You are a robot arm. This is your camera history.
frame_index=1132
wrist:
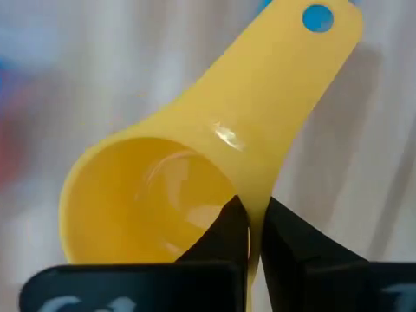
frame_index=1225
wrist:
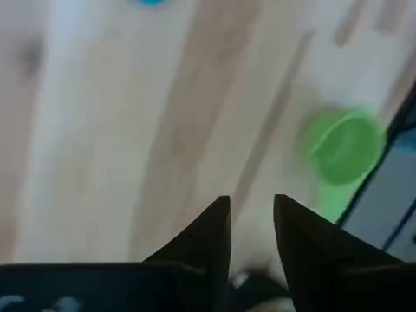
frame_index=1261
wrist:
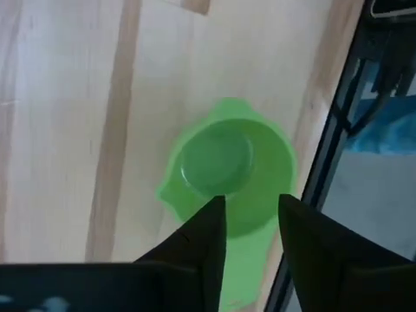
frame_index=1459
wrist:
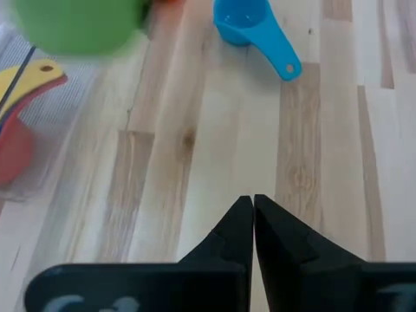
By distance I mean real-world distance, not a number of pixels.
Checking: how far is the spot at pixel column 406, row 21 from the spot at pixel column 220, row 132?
approx. 0.30 m
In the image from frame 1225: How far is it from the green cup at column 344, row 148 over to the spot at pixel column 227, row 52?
approx. 0.16 m
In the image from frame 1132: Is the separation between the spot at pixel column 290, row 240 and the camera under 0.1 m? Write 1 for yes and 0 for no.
1
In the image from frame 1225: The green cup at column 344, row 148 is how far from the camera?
approx. 0.28 m
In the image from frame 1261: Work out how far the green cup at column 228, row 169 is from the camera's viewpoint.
approx. 0.19 m
